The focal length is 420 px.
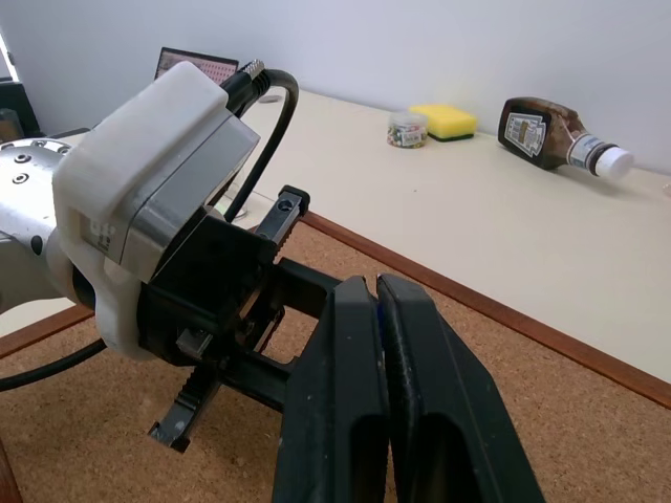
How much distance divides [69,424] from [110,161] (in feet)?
0.631

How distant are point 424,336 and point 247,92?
0.097 m

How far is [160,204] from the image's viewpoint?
96 millimetres

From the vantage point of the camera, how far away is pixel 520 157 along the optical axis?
58.4 cm

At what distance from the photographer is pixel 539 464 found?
198mm

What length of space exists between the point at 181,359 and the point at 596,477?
198 mm

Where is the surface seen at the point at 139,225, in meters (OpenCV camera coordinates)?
(-0.044, -0.006, 0.095)

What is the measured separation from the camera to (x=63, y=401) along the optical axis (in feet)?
0.758

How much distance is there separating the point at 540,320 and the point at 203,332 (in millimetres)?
256

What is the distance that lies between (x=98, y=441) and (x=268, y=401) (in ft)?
0.401

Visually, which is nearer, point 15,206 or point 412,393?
point 412,393

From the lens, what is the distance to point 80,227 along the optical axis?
104 mm

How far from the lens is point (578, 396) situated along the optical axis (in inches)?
9.14

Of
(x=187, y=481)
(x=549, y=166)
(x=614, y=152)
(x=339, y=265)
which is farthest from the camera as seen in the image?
(x=549, y=166)

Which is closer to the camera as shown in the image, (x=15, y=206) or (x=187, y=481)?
(x=15, y=206)

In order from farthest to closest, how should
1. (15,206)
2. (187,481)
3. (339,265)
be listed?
(339,265) > (187,481) > (15,206)

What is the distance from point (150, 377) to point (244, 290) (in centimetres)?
14.1

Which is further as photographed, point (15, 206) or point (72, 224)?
point (15, 206)

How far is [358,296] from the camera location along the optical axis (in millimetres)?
80

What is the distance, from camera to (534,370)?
248mm

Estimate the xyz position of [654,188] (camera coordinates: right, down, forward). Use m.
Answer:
(0.400, -0.077, 0.497)

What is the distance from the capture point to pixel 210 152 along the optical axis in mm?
104

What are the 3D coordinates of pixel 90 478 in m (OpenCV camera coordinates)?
(-0.112, 0.108, 0.192)
